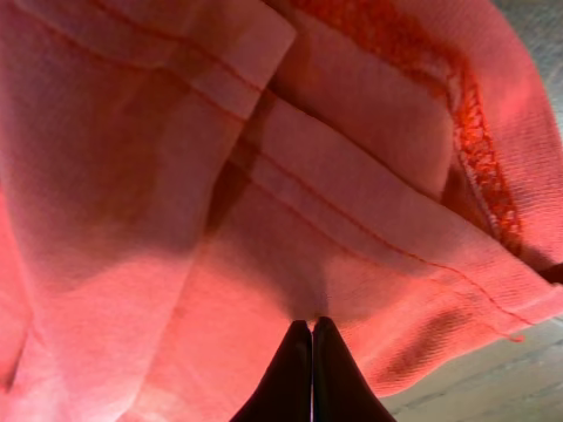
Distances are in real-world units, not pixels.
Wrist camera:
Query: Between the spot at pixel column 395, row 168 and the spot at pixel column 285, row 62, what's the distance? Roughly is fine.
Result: 3 cm.
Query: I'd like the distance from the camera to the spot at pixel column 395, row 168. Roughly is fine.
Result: 8 cm.
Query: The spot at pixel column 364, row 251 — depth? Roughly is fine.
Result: 9 cm.
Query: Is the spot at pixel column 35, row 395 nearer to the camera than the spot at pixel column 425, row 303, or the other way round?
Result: The spot at pixel column 425, row 303.
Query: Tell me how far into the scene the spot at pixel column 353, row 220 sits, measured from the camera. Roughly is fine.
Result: 9 cm.
